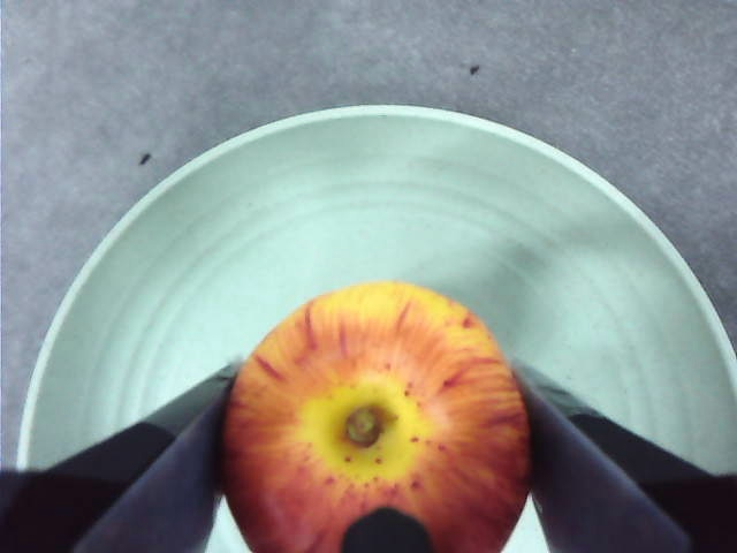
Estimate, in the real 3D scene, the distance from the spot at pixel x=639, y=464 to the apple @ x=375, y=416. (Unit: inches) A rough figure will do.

approx. 2 inches

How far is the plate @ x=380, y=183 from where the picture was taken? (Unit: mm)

approx. 182 millimeters

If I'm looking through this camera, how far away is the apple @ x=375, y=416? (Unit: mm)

approx. 100 millimeters

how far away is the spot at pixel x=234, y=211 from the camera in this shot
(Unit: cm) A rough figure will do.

approx. 18 centimeters

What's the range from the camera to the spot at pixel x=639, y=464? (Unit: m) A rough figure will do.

approx. 0.09 meters

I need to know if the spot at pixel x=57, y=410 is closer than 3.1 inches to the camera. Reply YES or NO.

NO

